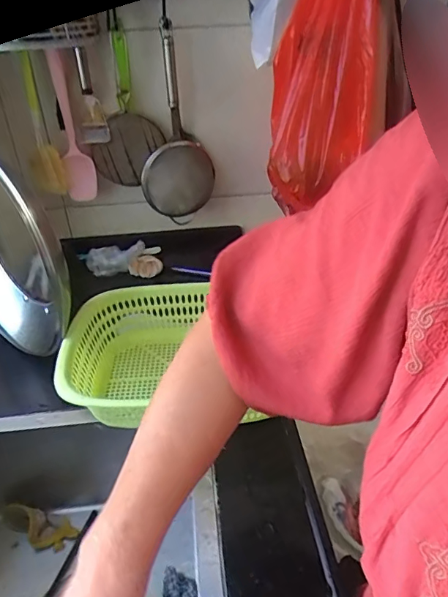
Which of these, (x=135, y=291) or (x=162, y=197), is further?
(x=162, y=197)

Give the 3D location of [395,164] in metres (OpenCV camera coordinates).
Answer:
(0.089, -0.069, 0.242)

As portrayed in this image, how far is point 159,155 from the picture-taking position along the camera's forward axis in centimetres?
84.4

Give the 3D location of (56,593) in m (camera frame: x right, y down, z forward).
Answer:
(-0.220, 0.386, 0.614)

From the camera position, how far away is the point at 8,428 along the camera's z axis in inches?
24.05

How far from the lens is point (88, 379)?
24.96 inches

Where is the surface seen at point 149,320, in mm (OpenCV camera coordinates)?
(-116, 35, 733)

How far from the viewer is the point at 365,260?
0.842 feet

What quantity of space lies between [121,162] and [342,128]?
380 mm

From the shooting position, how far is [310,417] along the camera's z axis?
1.143 feet

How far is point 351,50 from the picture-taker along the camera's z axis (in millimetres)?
689

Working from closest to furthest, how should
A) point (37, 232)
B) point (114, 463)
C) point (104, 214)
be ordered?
point (37, 232) → point (114, 463) → point (104, 214)

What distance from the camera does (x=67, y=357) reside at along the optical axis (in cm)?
59.8

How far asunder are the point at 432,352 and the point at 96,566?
0.790 feet

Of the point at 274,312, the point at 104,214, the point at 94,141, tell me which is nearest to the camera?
the point at 274,312

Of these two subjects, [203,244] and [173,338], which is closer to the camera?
[173,338]

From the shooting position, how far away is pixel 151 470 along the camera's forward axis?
319mm

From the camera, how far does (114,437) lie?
0.632 metres

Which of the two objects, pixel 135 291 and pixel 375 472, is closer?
pixel 375 472

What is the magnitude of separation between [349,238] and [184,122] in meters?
0.633

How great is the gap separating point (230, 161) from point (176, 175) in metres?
0.140

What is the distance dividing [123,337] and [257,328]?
419mm

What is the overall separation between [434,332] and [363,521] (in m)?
0.135
